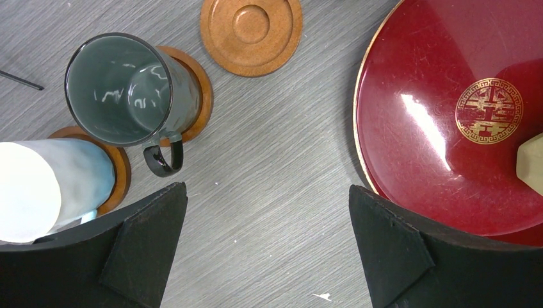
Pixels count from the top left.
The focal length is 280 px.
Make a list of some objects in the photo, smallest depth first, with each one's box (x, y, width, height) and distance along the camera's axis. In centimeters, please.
1. white mug: [0, 138, 115, 105]; 22.9 cm
2. dark green mug: [65, 33, 136, 144]; 28.5 cm
3. red bowl: [353, 0, 190, 238]; 29.5 cm
4. round wooden coaster: [200, 0, 103, 77]; 29.6 cm
5. round wooden coaster: [158, 46, 56, 101]; 29.9 cm
6. round wooden coaster: [49, 126, 82, 90]; 31.3 cm

